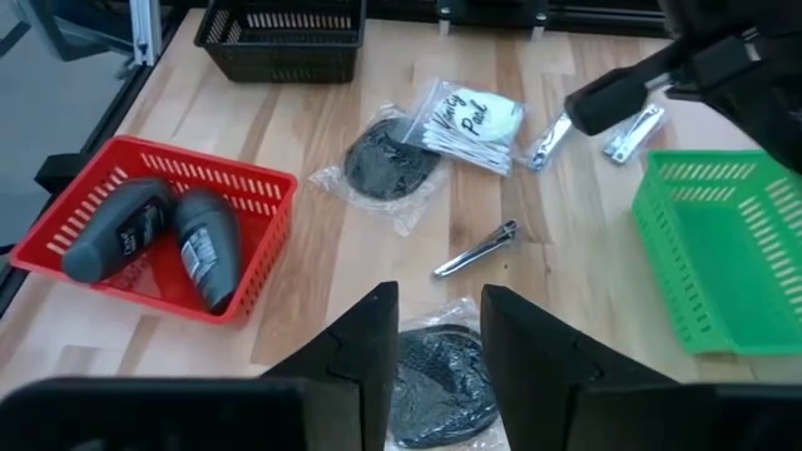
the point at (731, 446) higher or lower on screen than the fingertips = lower
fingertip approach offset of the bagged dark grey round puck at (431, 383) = 117mm
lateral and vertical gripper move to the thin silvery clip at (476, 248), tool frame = right 48mm, then down 71mm
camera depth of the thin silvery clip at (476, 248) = 318mm
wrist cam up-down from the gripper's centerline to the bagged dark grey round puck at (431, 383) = down 133mm
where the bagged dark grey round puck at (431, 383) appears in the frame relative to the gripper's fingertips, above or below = below
